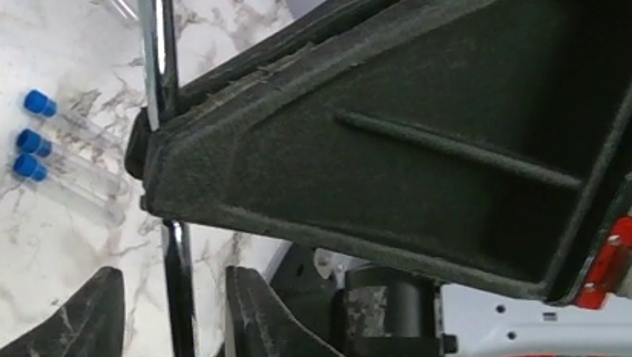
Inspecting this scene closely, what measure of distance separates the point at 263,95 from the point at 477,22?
42 millimetres

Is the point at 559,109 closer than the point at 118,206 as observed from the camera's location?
Yes

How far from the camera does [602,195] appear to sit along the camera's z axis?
0.435ft

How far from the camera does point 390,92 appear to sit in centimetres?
12.4

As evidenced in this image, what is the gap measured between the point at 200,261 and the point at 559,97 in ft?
1.280

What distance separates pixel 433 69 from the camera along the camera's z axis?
0.413 feet

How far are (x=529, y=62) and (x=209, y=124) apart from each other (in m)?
0.063

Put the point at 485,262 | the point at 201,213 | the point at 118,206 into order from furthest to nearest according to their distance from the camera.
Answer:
the point at 118,206 → the point at 485,262 → the point at 201,213

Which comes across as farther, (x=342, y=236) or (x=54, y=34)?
(x=54, y=34)

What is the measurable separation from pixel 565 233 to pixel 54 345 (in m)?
0.095

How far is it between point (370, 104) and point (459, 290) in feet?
1.229

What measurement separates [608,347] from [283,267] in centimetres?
24.8

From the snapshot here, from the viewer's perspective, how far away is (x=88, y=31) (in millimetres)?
436

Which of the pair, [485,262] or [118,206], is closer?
[485,262]

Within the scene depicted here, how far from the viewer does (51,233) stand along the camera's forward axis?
0.379 m

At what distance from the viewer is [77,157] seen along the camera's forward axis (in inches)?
16.05

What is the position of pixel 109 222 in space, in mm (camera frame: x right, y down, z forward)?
(-135, 29, 420)

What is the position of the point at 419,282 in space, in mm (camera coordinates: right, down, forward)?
(70, 73, 478)

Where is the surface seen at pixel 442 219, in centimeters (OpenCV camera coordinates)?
(2.5, 0.8, 13.8)

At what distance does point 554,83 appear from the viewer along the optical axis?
13.6cm

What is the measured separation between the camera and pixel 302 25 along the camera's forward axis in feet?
0.425

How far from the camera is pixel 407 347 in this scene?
18.20 inches

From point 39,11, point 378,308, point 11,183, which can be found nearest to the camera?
point 11,183
